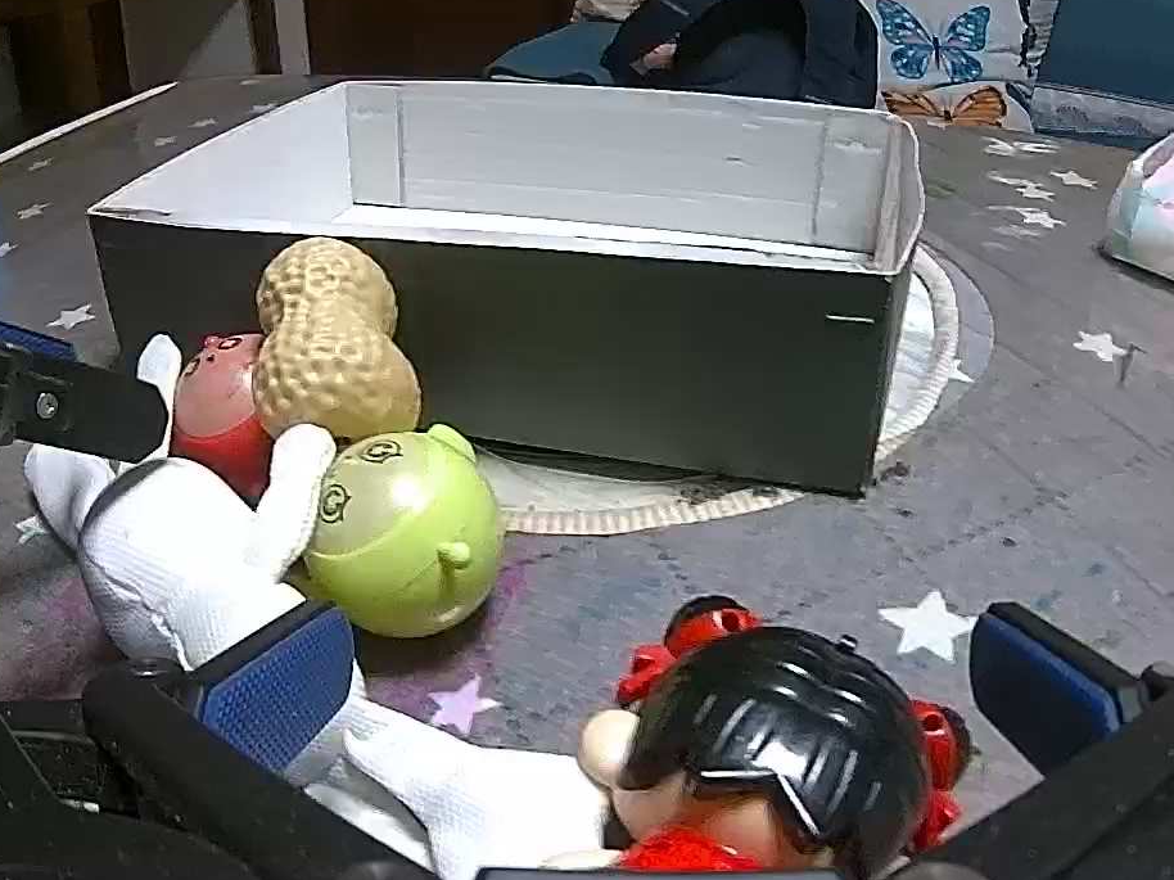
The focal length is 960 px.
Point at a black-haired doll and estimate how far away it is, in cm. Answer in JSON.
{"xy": [777, 753], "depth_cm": 14.0}
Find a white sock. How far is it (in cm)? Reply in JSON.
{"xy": [185, 556], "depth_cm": 18.3}
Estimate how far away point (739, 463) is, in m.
0.28
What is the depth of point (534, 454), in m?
0.30
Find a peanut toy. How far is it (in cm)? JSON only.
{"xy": [333, 325], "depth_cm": 22.8}
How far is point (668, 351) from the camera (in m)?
0.27
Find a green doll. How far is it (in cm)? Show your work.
Location: (403, 536)
Opposite edges: (317, 507), (501, 555)
Span in the image = √((501 - 317)² + (555 - 507)²) = 190 px
Actual span ≈ 4.4 cm
Distance = focal length · actual span / span in the image = 960 · 4.4 / 190 = 22.2 cm
